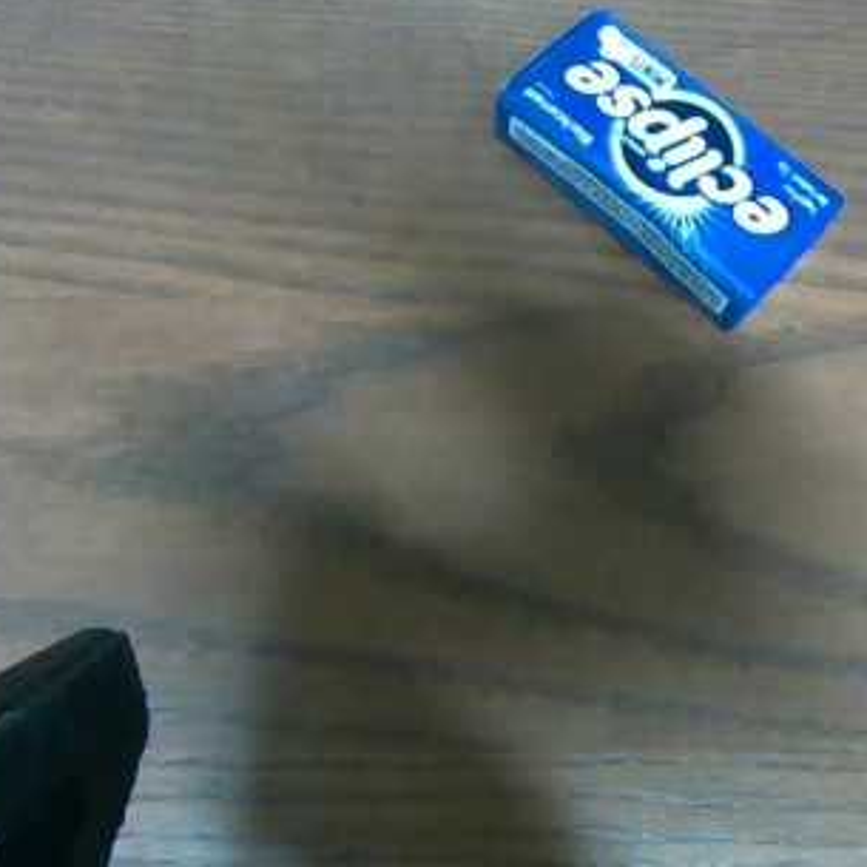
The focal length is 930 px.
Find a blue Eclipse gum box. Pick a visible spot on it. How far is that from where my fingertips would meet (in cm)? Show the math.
Where the fingertips would meet: pixel (549, 684), depth: about 9.5 cm
Blue Eclipse gum box: pixel (712, 203), depth: about 20.6 cm
Ahead = object depth - fingertip depth = 20.6 - 9.5 = 11.1 cm
Right of the fingertips: about 3.5 cm
Down from the fingertips: about -6.8 cm
Total distance = sqrt(ahead^2 + right^2 + down^2) = sqrt(11.1^2 + 3.5^2 + (-6.8)^2) = 13.5 cm
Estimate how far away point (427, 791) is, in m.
0.181
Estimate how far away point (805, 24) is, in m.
0.255
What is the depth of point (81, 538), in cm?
19.3
